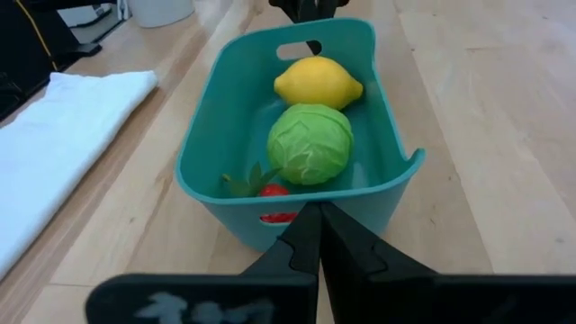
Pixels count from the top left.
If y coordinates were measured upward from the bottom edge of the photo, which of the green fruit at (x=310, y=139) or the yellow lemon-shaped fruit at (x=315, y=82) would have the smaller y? the green fruit
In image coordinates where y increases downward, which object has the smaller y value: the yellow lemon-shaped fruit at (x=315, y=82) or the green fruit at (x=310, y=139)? the yellow lemon-shaped fruit
